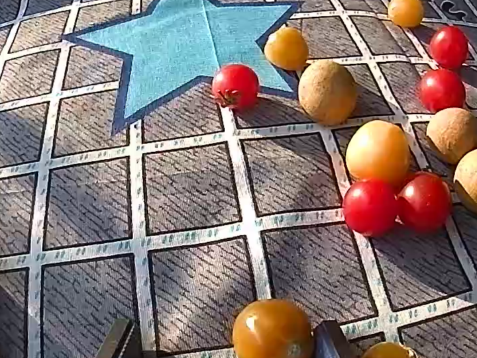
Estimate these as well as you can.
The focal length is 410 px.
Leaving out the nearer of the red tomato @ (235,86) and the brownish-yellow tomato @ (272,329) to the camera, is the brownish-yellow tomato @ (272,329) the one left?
no
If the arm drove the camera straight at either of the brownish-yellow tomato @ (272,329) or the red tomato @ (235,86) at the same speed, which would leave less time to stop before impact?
the brownish-yellow tomato
